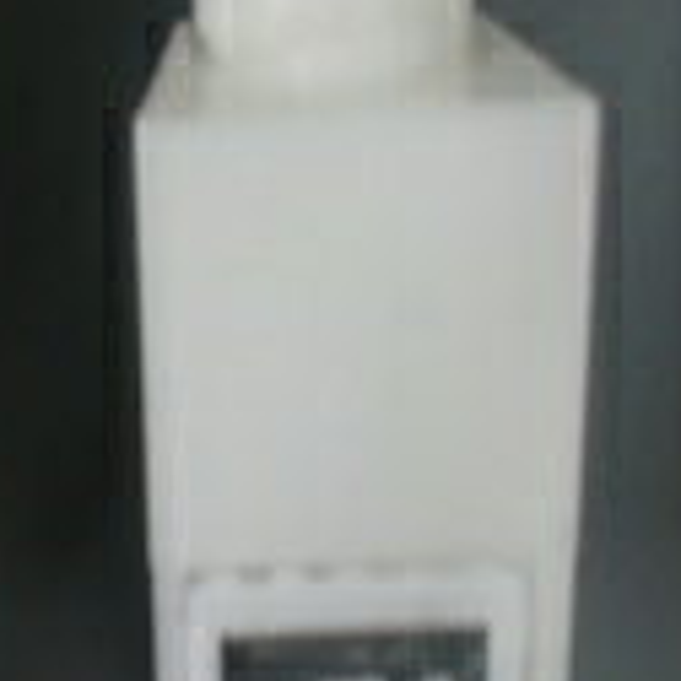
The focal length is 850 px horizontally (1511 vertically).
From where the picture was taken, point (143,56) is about 8.3 centimetres away.
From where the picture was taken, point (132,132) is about 8.4 centimetres away.
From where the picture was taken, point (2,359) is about 8.7 centimetres away.
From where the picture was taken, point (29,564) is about 9.1 centimetres away.
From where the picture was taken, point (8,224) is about 8.4 centimetres away.
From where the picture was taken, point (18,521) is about 9.0 centimetres away.
